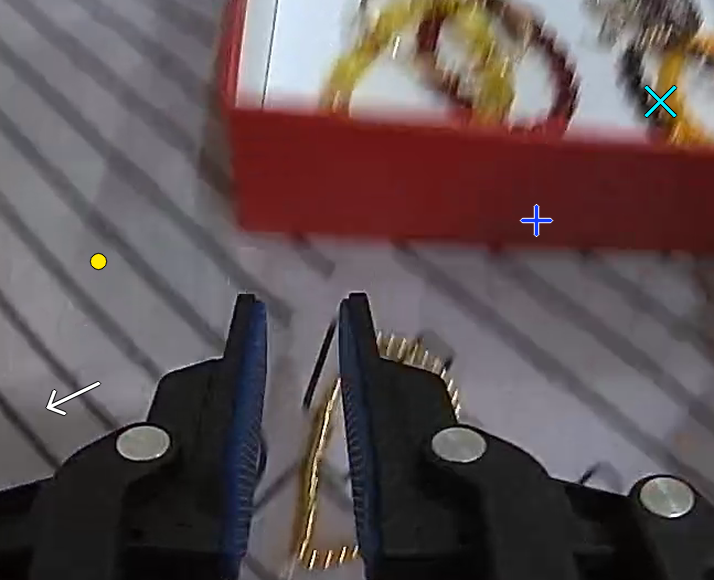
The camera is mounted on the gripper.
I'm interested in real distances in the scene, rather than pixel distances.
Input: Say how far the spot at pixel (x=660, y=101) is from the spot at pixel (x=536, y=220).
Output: 0.091 m
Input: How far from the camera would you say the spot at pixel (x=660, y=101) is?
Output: 0.228 m
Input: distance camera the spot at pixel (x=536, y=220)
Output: 0.184 m
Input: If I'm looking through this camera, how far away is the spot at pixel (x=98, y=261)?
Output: 0.188 m
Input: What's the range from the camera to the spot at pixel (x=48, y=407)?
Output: 0.170 m
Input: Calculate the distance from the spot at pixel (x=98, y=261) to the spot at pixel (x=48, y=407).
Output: 0.046 m
